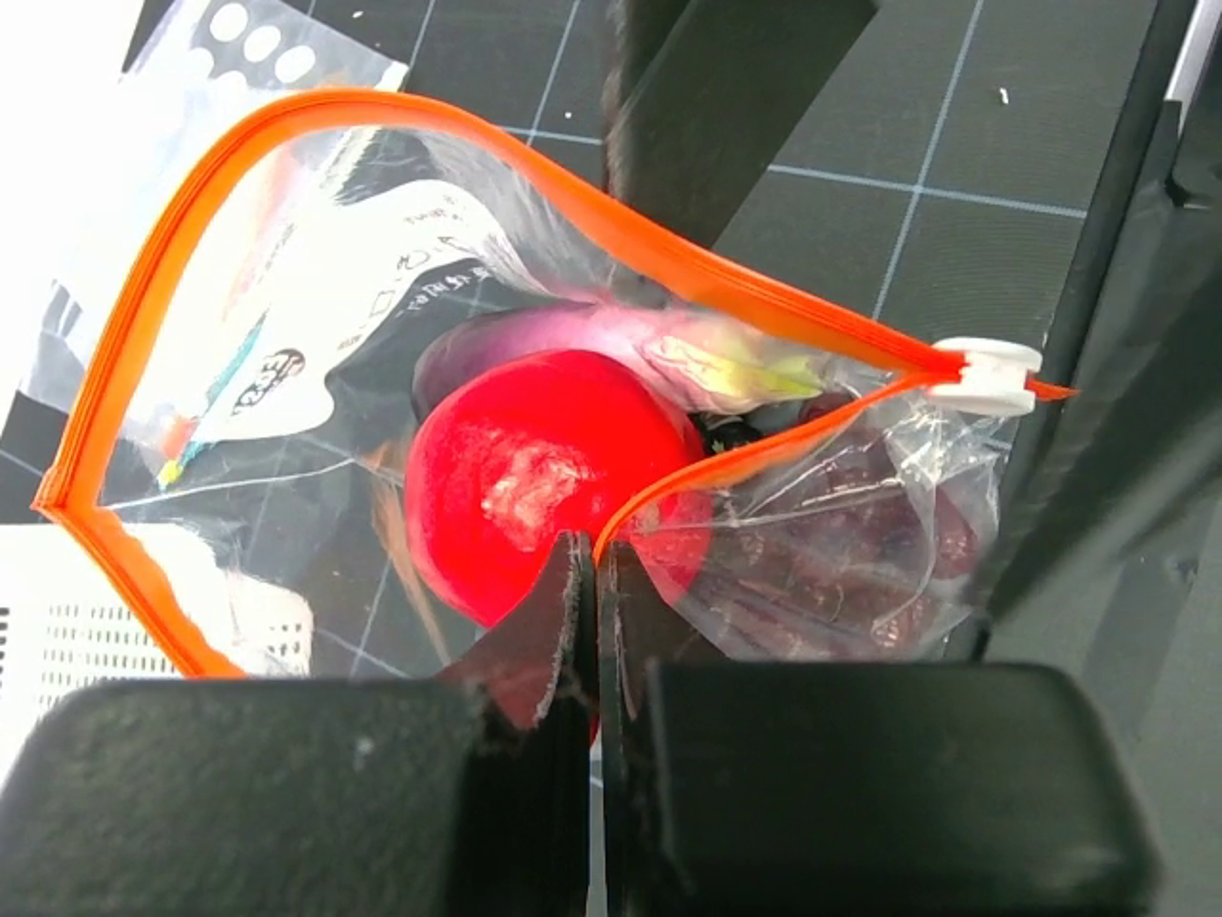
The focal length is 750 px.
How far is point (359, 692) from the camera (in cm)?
3.4
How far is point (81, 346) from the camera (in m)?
0.564
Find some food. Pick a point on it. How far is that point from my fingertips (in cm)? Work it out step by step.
Where the fingertips would meet: pixel (595, 554), depth: about 14.9 cm
Food: pixel (545, 444), depth: about 15.5 cm
Ahead = object depth - fingertip depth = 15.5 - 14.9 = 0.6 cm
Right of the fingertips: about -1.1 cm
Down from the fingertips: about -2.2 cm
Distance = sqrt(ahead^2 + right^2 + down^2) = sqrt(0.6^2 + (-1.1)^2 + (-2.2)^2) = 2.5 cm
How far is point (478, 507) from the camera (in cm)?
15.7
